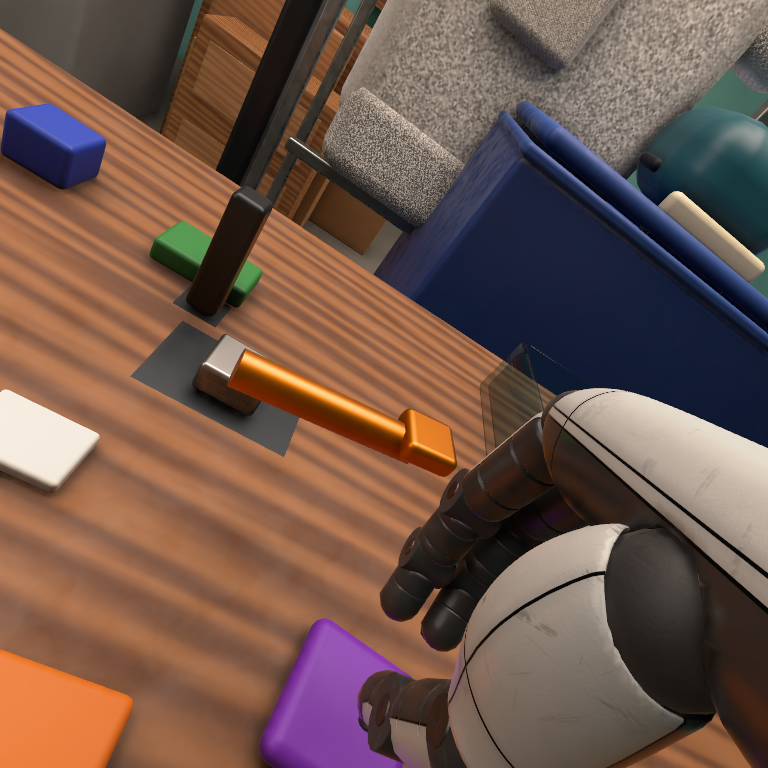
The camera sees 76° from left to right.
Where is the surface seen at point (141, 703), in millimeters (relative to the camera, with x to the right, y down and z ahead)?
(-116, 153, 236)

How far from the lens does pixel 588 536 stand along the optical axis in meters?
0.10

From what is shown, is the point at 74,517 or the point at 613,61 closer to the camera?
the point at 74,517

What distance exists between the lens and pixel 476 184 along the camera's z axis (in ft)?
3.40

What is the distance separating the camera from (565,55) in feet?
3.62

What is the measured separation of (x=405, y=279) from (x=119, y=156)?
71.4 centimetres

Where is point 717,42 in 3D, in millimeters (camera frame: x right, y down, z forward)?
(742, -760, 1094)

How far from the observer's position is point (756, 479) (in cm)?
8.6

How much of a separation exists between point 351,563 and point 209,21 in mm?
1996

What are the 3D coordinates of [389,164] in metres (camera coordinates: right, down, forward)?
(0.015, -0.580, 1.300)

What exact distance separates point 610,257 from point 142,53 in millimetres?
2073

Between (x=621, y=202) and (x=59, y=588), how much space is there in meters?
0.97

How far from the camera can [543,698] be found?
95 millimetres

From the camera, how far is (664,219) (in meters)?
0.90

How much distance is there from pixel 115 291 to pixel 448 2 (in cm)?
110.6

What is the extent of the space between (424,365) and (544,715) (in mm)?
543

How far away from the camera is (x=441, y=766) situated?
0.391ft

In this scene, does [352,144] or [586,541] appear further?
[352,144]

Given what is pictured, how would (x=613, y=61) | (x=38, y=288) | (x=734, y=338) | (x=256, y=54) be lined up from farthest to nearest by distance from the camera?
(x=256, y=54)
(x=613, y=61)
(x=734, y=338)
(x=38, y=288)

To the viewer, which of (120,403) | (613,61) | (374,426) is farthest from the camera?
(613,61)

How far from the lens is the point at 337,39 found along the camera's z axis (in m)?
1.93

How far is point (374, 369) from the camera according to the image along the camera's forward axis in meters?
0.56
